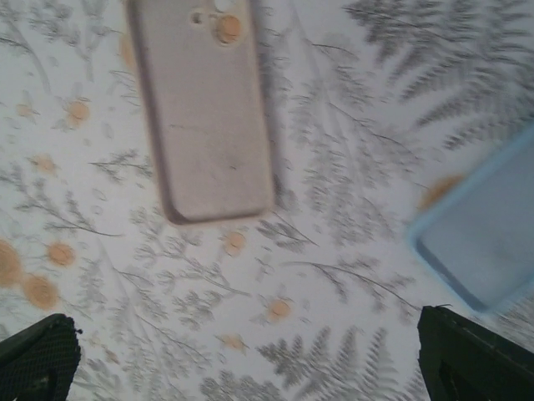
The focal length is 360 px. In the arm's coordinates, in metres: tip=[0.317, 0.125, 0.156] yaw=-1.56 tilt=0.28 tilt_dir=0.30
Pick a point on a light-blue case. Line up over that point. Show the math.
Light-blue case: pixel (522, 217)
Going straight down, the gripper lands at: (270, 216)
Gap right in the picture: about 0.153 m
Gap up in the picture: about 0.000 m
Picture right, in the arm's axes = (cos(yaw), sin(yaw)) = (cos(-1.56), sin(-1.56)) = (0.011, -1.000)
Picture up, in the arm's axes = (-sin(yaw), cos(yaw)) = (1.000, 0.011)
Move = gap right * picture right + gap up * picture up = 0.153 * (0.011, -1.000) + 0.000 * (1.000, 0.011) = (0.002, -0.153) m
Target = tip + move = (0.317, 0.125) + (0.002, -0.153) = (0.319, -0.028) m
Distance to move = sqrt(0.002^2 + (-0.153)^2) = 0.153 m
Lined up before moving (within 0.02 m)? 0.153 >= 0.02, so no
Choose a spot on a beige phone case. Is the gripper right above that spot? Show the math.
Beige phone case: pixel (209, 109)
Going straight down, the gripper lands at: (270, 216)
Gap right in the picture: about -0.038 m
Gap up in the picture: about 0.069 m
Picture right, in the arm's axes = (cos(yaw), sin(yaw)) = (cos(-1.56), sin(-1.56)) = (0.011, -1.000)
Picture up, in the arm's axes = (-sin(yaw), cos(yaw)) = (1.000, 0.011)
Move = gap right * picture right + gap up * picture up = -0.038 * (0.011, -1.000) + 0.069 * (1.000, 0.011) = (0.069, 0.039) m
Target = tip + move = (0.317, 0.125) + (0.069, 0.039) = (0.386, 0.164) m
Distance to move = sqrt(0.069^2 + 0.039^2) = 0.079 m
Lined up (within 0.02 m)? 0.079 >= 0.02, so no
